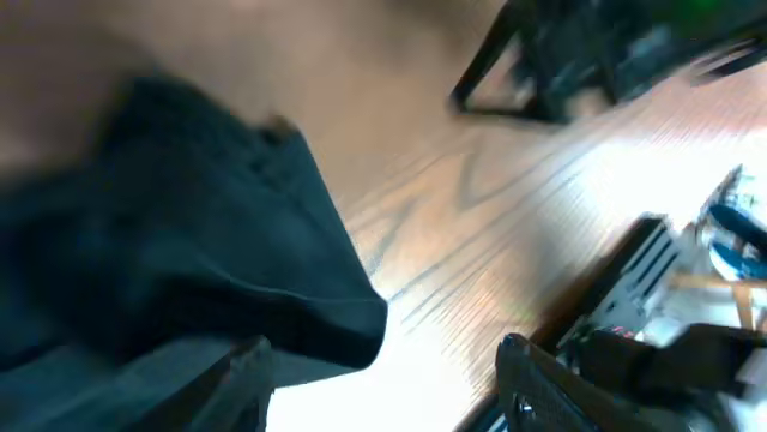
How far off are the gripper fingertips from the black fabric @ x=181, y=264?
A) 20.3 cm
B) 37.4 cm

A

